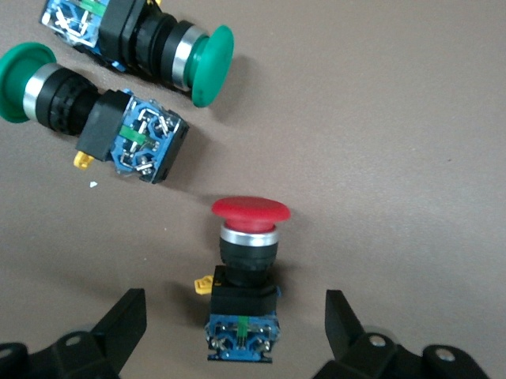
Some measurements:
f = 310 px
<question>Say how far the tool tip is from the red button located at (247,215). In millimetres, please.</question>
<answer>58</answer>
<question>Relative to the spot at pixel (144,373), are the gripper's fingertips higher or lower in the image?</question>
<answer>higher</answer>
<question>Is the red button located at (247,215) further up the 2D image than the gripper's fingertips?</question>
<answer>yes</answer>
